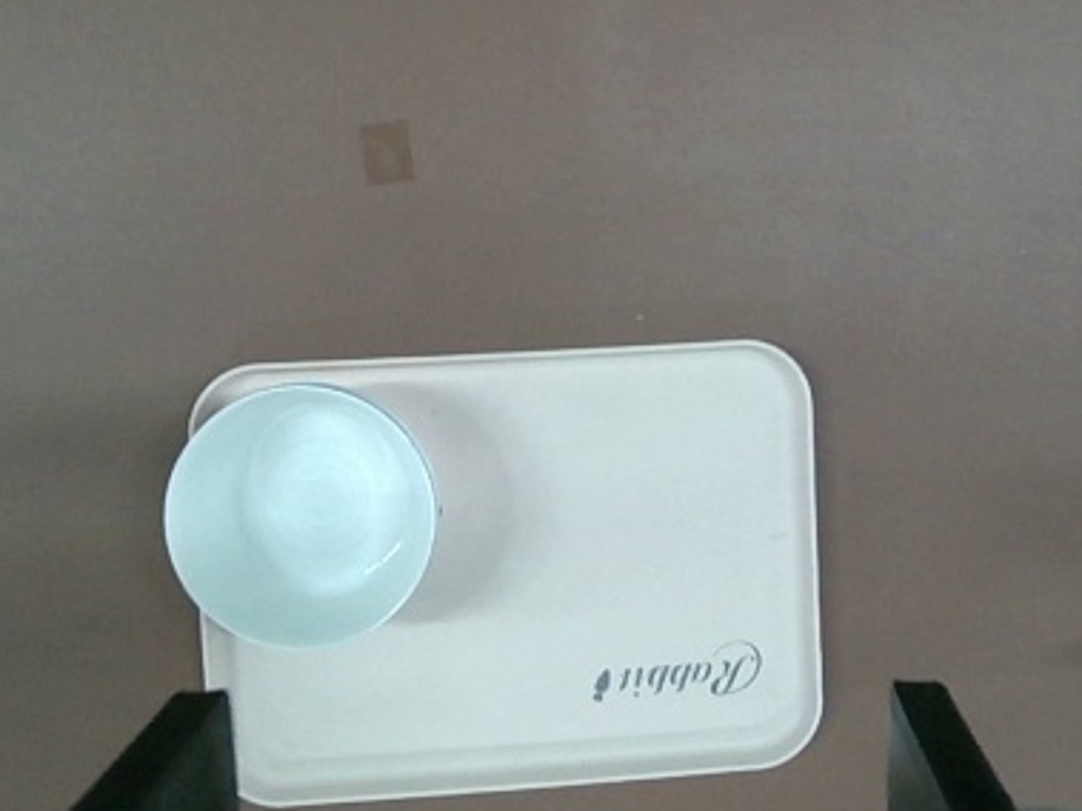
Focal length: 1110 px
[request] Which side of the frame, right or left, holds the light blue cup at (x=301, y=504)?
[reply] left
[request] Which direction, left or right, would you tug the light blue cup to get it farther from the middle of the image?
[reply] left
